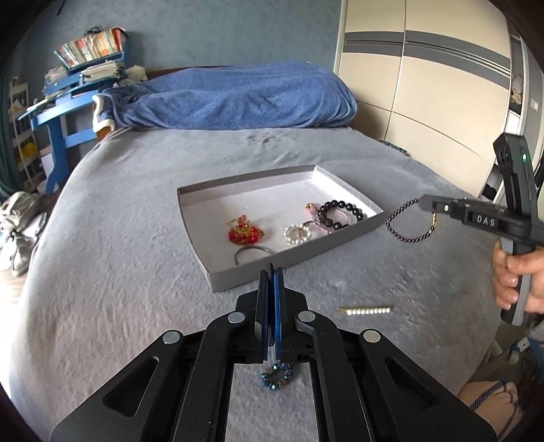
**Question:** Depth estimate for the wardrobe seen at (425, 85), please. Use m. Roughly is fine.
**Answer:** 0.91

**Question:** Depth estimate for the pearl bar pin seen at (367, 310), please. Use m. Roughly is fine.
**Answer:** 0.20

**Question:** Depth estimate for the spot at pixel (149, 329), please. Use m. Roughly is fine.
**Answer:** 0.16

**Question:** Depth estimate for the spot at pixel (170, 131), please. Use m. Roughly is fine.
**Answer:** 0.76

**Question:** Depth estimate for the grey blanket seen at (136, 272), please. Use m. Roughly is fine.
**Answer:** 0.22

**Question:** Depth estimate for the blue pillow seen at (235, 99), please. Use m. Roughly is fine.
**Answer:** 0.86

